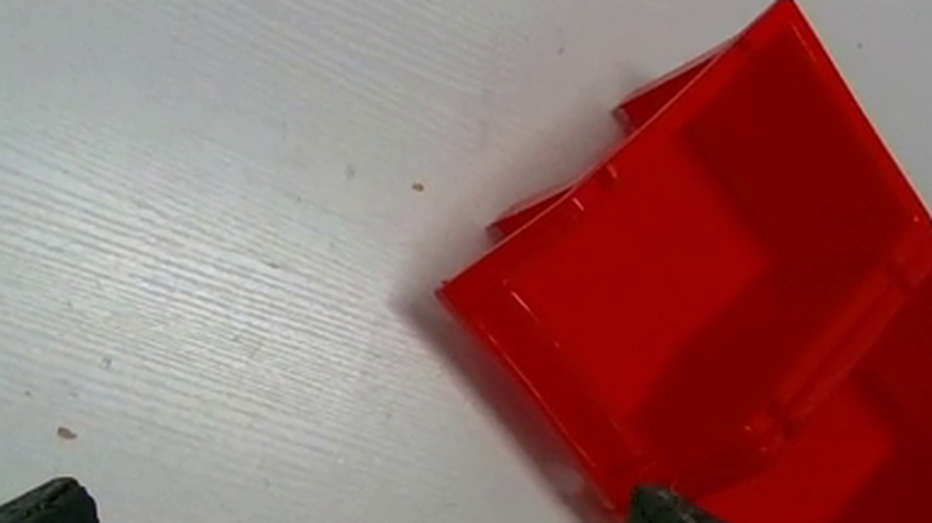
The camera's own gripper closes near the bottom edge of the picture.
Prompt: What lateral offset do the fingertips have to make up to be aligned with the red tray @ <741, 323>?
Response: Right by 16.0 cm

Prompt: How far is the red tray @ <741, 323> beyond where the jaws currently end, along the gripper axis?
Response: Roughly 21.1 cm

